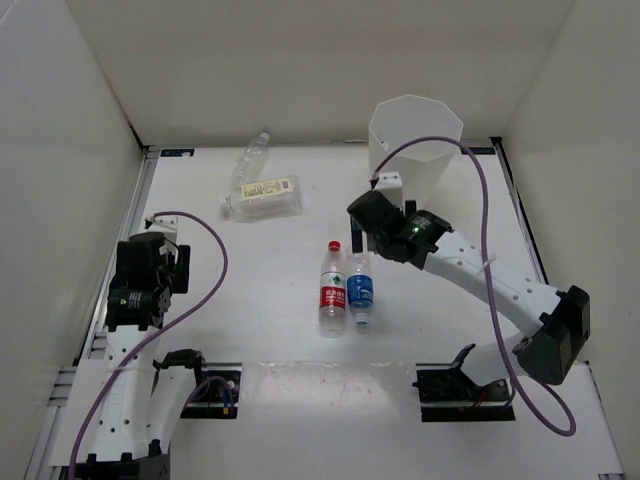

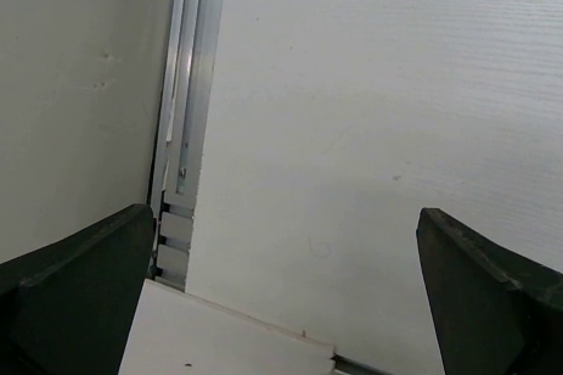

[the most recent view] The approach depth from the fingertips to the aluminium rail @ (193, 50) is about 24.9 cm.
